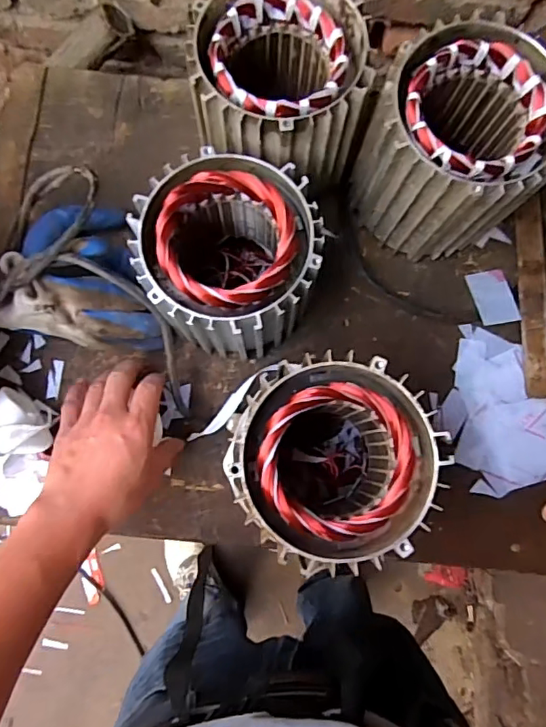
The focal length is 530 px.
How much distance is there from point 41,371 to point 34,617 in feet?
0.783

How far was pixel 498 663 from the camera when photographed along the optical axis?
1108 millimetres

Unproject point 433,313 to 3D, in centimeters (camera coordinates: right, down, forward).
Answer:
(15.7, -4.9, 52.2)

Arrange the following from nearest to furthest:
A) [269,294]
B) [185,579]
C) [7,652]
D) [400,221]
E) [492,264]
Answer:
1. [7,652]
2. [269,294]
3. [400,221]
4. [492,264]
5. [185,579]

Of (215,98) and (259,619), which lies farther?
(259,619)

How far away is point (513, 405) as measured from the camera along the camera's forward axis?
1.653 ft

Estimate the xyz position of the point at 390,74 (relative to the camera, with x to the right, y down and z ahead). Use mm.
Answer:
(86, -212, 390)

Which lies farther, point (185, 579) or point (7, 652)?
point (185, 579)

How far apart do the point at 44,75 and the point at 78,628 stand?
112.6cm

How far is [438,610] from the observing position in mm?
1195

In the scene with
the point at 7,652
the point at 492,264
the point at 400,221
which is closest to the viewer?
the point at 7,652

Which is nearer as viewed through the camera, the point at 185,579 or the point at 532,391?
the point at 532,391

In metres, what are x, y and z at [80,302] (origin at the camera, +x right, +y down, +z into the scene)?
(-0.161, -0.051, 0.447)

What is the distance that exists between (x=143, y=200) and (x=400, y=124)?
19.5cm

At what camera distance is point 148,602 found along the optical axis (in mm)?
1189

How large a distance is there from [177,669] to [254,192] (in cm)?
39.0

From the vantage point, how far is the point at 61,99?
1.725 ft

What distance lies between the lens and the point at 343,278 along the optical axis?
1.732ft

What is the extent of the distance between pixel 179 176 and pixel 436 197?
0.197 m

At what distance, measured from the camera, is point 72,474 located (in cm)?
38.7

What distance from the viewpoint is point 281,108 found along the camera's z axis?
1.308 feet

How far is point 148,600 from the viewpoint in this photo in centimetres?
119.1

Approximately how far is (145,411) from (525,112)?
37.5cm
